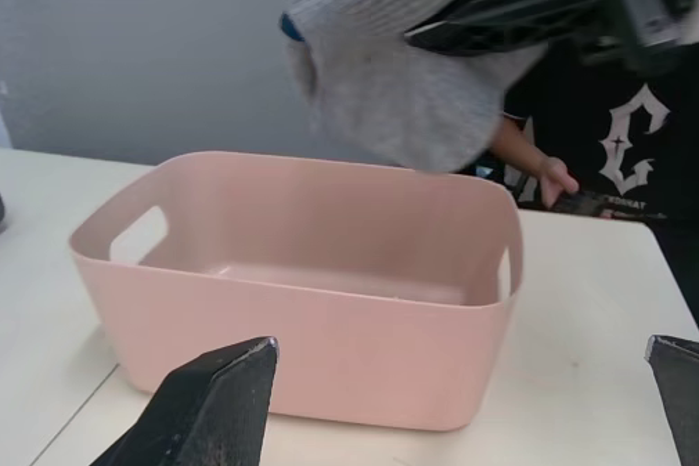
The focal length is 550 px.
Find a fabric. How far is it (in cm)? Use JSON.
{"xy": [417, 107], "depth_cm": 21.8}
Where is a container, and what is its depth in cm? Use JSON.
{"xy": [379, 273], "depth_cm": 41.3}
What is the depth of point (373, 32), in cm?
20.4
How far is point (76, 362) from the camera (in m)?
0.337
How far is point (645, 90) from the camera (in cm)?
77.0
